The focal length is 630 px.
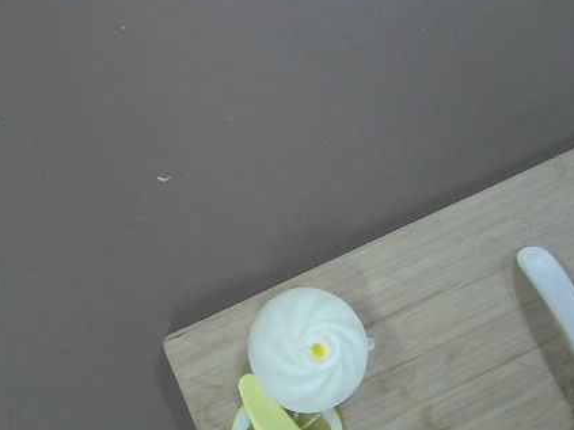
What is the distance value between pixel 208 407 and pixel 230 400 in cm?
1.2

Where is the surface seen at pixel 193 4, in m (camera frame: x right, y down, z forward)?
(-0.056, -0.127, 0.371)

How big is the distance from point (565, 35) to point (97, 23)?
284mm

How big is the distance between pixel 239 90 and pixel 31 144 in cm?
12.4

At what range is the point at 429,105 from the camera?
38.0 cm

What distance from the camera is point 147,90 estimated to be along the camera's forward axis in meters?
0.36

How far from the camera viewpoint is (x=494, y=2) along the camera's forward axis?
0.39 meters

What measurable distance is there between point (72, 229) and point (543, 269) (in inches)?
10.06

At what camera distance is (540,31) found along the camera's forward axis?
0.39 metres

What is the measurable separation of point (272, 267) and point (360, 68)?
13.0 cm

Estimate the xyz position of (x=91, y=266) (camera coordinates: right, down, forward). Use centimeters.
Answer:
(-10.8, 2.9, 34.4)

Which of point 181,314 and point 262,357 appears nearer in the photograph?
point 262,357

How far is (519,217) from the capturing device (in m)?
0.36

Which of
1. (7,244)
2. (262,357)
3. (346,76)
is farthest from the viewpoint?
(346,76)

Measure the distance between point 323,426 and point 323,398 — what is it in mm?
33

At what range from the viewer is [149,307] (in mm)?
345

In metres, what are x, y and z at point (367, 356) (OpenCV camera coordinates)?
(0.039, 0.070, 0.320)

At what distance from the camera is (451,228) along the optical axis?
35.7 cm

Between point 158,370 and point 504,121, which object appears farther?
point 504,121

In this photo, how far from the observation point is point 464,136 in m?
0.38

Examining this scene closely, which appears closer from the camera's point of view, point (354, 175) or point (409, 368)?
point (409, 368)

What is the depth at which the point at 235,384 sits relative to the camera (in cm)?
32.9

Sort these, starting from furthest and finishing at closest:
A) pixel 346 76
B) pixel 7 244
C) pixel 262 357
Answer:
pixel 346 76
pixel 7 244
pixel 262 357
